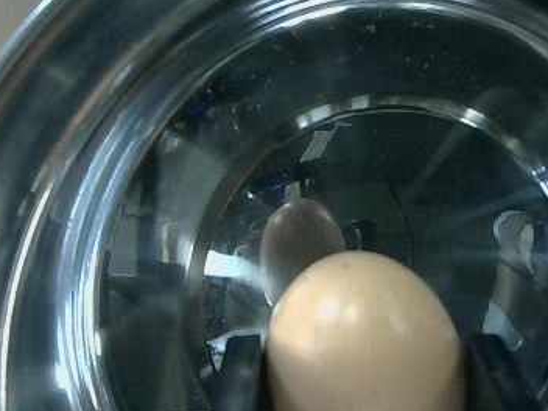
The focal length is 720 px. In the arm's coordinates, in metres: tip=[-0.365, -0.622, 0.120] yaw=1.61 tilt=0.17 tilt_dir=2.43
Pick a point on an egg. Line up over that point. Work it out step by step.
Egg: at (366, 366)
Going straight down, the gripper lands at: (361, 377)
Error right in the image ~ -0.002 m
Error up in the image ~ 0.007 m
Image right, in the arm's axes = (cos(yaw), sin(yaw)) = (cos(1.61), sin(1.61)) = (-0.039, 0.999)
Image up, in the arm's axes = (-sin(yaw), cos(yaw)) = (-0.999, -0.039)
Move = error right * image right + error up * image up = -0.002 * (-0.039, 0.999) + 0.007 * (-0.999, -0.039) = (-0.007, -0.002) m
Target = tip + move = (-0.365, -0.622) + (-0.007, -0.002) = (-0.372, -0.624) m
Length of the move = sqrt((-0.007)**2 + (-0.002)**2) = 0.007 m
Lined up already (within 0.02 m)? 0.007 < 0.02, so yes
